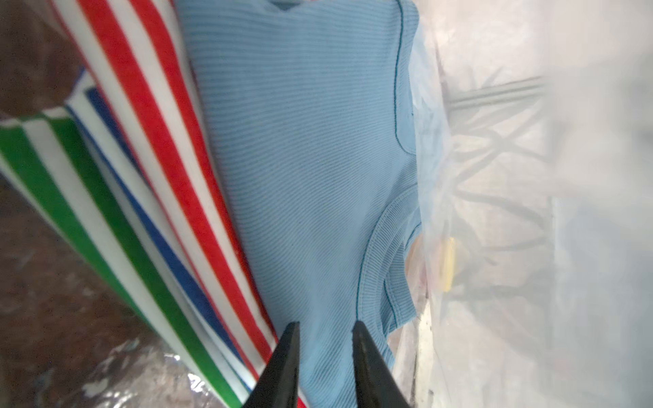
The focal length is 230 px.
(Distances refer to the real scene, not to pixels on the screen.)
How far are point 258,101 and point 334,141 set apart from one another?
49 mm

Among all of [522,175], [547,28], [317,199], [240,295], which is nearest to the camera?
[240,295]

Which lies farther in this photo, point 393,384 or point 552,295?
point 552,295

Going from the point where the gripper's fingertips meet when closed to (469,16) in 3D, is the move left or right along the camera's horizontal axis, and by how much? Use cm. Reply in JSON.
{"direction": "right", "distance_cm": 27.7}

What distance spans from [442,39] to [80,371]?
2.144 feet

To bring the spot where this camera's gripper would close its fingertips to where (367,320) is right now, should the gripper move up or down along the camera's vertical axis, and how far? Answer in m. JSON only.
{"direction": "down", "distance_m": 0.025}

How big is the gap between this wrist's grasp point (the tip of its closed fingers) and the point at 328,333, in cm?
3.7

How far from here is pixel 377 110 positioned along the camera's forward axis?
0.496ft

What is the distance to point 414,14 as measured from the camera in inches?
6.62

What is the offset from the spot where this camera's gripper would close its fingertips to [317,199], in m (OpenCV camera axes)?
(-0.004, -0.052, 0.019)

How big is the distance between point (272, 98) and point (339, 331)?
122 millimetres

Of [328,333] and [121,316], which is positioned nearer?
[121,316]

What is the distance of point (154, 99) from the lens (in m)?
0.058

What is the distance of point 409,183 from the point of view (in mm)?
220

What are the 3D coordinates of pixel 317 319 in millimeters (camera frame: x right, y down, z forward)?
(-4, 57, 120)

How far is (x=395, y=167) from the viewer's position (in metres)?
0.189

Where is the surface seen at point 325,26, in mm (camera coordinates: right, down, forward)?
(0, -72, 100)

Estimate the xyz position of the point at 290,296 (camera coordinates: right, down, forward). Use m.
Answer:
(-0.015, 0.039, 0.100)

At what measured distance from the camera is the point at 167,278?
78mm

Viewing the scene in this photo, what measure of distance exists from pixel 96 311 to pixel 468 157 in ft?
2.299

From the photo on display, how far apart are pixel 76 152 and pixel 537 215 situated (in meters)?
0.703

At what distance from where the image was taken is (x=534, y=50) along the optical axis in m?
0.494

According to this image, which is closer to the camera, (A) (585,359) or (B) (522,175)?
(A) (585,359)

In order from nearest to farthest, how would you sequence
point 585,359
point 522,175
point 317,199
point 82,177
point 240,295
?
point 82,177, point 240,295, point 317,199, point 585,359, point 522,175

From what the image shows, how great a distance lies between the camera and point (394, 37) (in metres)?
0.148

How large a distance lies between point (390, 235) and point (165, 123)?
0.163 metres

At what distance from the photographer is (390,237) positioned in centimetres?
18.4
